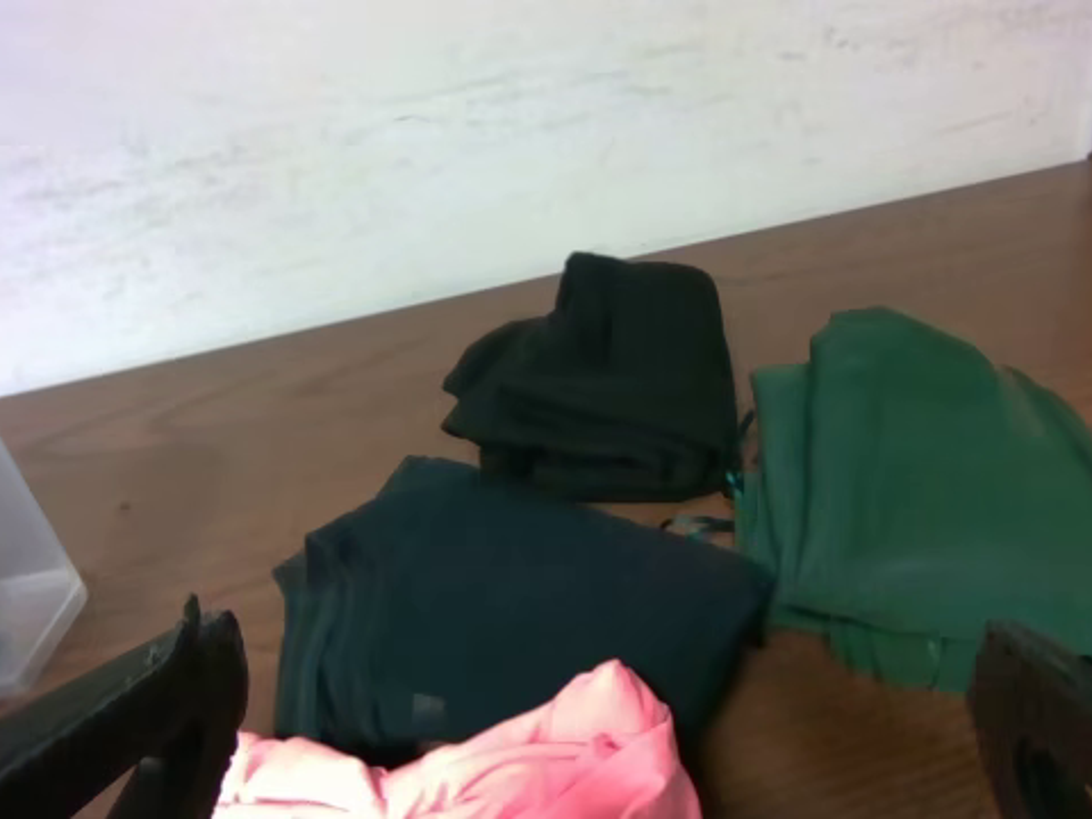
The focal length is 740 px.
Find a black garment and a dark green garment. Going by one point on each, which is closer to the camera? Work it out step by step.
Black garment: at (594, 410), depth ~ 34.4 cm
Dark green garment: at (927, 522), depth ~ 26.2 cm
Comparison: 26.2 < 34.4
Closer: dark green garment
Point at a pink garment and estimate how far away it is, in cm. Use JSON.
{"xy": [578, 758], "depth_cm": 20.6}
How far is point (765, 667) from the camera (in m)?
0.278
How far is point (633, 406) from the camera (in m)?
0.347
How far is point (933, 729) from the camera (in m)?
0.248
